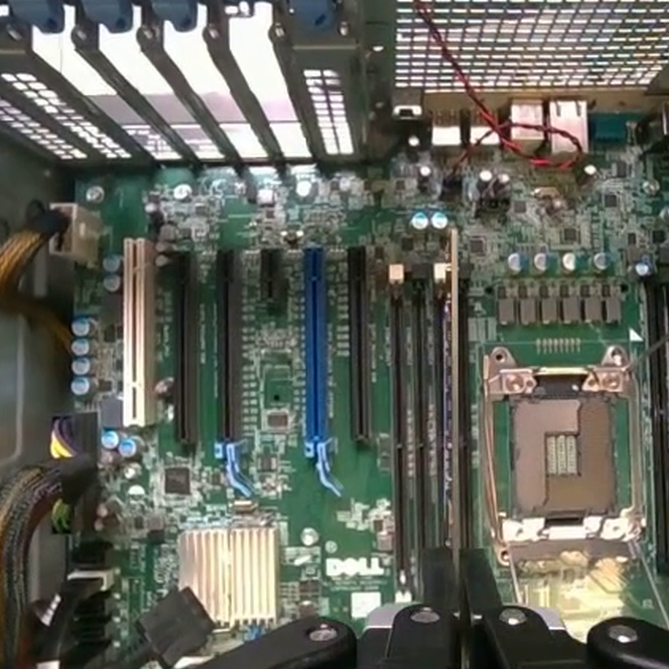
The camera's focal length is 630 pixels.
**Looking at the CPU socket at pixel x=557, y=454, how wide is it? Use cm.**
about 7.6 cm

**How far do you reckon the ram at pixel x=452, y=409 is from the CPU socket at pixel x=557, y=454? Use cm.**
about 5.6 cm

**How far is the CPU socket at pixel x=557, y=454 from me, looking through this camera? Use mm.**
about 299 mm

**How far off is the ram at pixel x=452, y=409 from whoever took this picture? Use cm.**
about 29.4 cm

